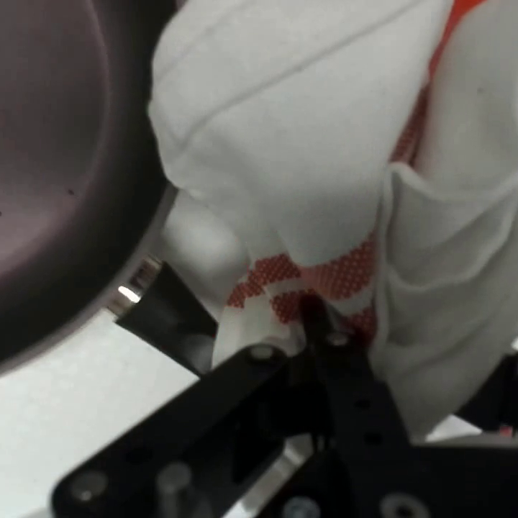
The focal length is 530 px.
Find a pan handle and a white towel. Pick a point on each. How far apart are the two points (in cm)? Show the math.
Pan handle: pixel (154, 304), depth ≈ 28.4 cm
White towel: pixel (429, 243), depth ≈ 12.9 cm
Gap in the image plane ≈ 10.2 cm
Depth gap = 28.4 - 12.9 = 15.5 cm
Straight-line distance = √(gap in the image plane² + depth gap²) = √(10.2² + 15.5²) = 18.6 cm
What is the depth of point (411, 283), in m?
0.13
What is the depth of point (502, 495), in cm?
8.3
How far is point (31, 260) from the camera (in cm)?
30.9
